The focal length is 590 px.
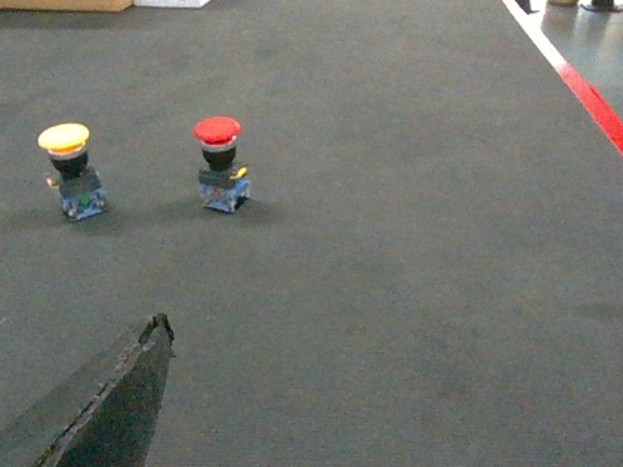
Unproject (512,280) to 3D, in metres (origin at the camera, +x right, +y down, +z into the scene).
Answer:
(0.156, 0.036, 0.454)

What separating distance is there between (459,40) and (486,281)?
648 mm

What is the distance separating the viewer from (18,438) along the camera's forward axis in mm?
74

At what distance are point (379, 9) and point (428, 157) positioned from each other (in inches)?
24.74

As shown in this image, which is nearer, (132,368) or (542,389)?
(132,368)

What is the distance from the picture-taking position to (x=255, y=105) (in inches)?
29.95

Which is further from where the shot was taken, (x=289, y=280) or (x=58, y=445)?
(x=289, y=280)

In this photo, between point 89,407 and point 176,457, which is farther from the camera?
point 176,457

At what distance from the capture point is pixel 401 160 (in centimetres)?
62.8

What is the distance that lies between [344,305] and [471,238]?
0.458 feet

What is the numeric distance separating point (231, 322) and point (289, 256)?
85 mm

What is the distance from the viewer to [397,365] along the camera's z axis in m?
0.385

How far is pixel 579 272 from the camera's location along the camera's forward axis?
0.459m

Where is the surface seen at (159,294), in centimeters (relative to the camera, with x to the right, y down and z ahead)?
(-11.2, 4.5, 45.0)

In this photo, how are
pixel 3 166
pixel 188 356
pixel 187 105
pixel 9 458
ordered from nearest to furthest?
1. pixel 9 458
2. pixel 188 356
3. pixel 3 166
4. pixel 187 105

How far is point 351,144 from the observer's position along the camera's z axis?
0.662 metres

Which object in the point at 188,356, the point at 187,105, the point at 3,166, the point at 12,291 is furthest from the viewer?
the point at 187,105

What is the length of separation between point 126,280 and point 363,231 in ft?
0.639

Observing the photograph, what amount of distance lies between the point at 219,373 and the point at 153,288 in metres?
0.105

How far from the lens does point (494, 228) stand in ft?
1.691

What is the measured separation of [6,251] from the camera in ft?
1.647

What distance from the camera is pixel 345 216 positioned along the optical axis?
53.2 centimetres

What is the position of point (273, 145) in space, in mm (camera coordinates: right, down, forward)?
(-42, -98, 660)
